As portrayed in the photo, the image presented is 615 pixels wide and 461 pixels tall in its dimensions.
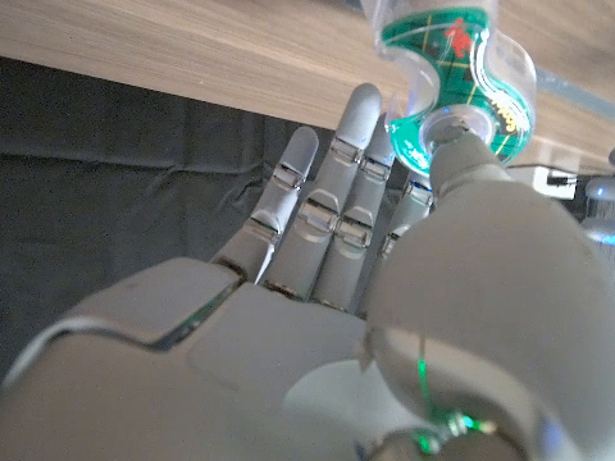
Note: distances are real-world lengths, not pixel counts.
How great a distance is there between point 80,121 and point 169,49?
21.0cm

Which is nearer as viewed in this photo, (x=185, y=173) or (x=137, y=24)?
(x=137, y=24)

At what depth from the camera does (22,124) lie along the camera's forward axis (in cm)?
37.5

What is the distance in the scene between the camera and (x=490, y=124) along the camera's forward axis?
0.09m

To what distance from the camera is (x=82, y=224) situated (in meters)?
0.40

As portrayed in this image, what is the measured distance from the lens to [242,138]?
0.44 metres

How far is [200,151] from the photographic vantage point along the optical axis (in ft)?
1.40

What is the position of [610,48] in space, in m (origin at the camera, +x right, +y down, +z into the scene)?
(0.186, -0.104, 0.153)

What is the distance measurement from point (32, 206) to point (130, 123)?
139mm

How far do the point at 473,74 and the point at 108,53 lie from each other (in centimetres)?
31.1

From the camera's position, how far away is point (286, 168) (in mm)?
138

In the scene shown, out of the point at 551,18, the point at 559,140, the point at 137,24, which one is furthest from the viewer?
the point at 559,140

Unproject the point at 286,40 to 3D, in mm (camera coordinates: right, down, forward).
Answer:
(-13, -124, 211)

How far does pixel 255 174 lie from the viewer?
447mm

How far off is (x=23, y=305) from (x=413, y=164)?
477 millimetres

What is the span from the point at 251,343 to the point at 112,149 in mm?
423

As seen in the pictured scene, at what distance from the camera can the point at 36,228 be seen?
1.263 ft

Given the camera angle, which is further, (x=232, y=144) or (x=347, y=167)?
(x=232, y=144)

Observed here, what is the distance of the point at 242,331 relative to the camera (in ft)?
0.21

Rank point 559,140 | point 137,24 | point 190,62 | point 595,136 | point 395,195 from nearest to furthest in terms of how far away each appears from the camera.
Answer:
point 137,24 → point 190,62 → point 595,136 → point 559,140 → point 395,195

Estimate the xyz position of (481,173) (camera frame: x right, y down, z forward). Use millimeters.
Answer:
(50, -15, 76)
